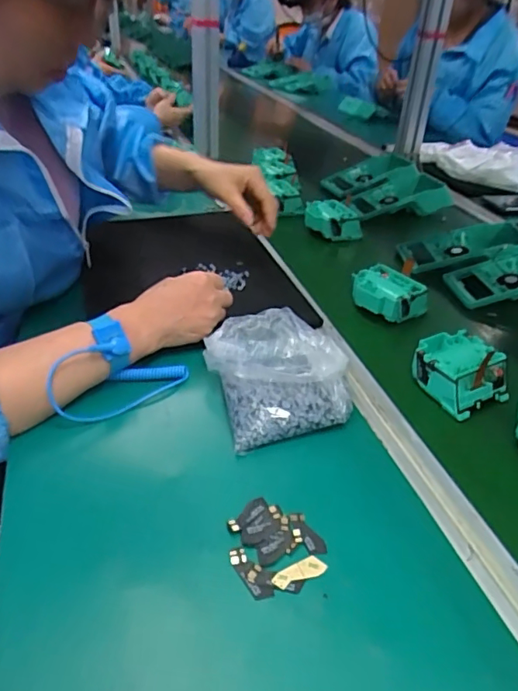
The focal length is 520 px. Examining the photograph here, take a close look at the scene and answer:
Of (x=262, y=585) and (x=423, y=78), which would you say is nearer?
(x=262, y=585)

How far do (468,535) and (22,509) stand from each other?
1.347 ft

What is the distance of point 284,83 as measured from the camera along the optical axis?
89.75 inches

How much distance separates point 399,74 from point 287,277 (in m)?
1.55

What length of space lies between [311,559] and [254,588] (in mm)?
43

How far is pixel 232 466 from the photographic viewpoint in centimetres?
50.0

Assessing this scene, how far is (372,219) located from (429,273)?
0.25m

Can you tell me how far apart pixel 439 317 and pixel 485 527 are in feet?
1.06

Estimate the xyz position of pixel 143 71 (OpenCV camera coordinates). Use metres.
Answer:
(-0.477, -1.132, 2.159)

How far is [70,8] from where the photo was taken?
376 millimetres

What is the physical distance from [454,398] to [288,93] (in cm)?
211.9

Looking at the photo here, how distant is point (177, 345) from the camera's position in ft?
1.75

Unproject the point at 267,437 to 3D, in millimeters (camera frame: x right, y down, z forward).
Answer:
(7, 76, 433)

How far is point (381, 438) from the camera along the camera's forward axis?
1.505ft

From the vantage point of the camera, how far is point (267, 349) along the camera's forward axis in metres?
0.46

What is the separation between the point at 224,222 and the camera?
0.83 metres

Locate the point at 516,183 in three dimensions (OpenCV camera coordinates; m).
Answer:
(0.552, -0.346, 1.116)

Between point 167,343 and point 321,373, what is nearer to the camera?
point 321,373

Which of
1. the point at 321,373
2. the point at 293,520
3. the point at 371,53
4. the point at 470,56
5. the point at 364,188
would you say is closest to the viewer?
the point at 293,520

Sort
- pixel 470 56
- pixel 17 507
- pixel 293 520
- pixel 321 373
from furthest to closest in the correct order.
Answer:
pixel 470 56 > pixel 17 507 > pixel 321 373 > pixel 293 520

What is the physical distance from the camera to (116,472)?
52.3 centimetres

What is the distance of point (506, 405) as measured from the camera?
518 millimetres

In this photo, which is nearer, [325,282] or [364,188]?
[325,282]
